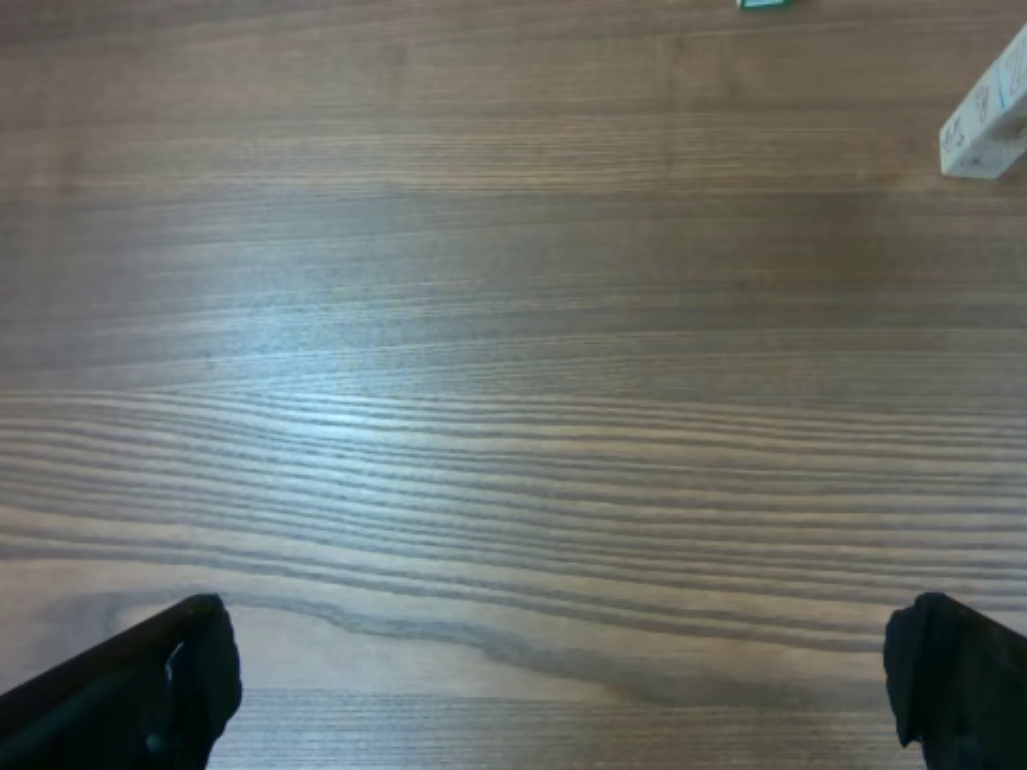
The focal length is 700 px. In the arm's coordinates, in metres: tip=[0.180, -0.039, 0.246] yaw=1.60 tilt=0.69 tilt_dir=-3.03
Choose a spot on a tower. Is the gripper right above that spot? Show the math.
Tower: pixel (1021, 97)
Going straight down, the gripper lands at: (608, 575)
Error right in the picture ≈ 0.189 m
Error up in the picture ≈ 0.210 m
Picture right, in the arm's axes = (cos(yaw), sin(yaw)) = (cos(1.60), sin(1.60)) = (-0.029, 1.000)
Picture up, in the arm's axes = (-sin(yaw), cos(yaw)) = (-1.000, -0.029)
Move = error right * picture right + error up * picture up = 0.189 * (-0.029, 1.000) + 0.210 * (-1.000, -0.029) = (-0.215, 0.183) m
New position = tip + move = (0.180, -0.039) + (-0.215, 0.183) = (-0.035, 0.144) m
Distance to move = sqrt((-0.215)^2 + 0.183^2) = 0.282 m
Lined up (within 0.02 m)? 0.282 >= 0.02, so no
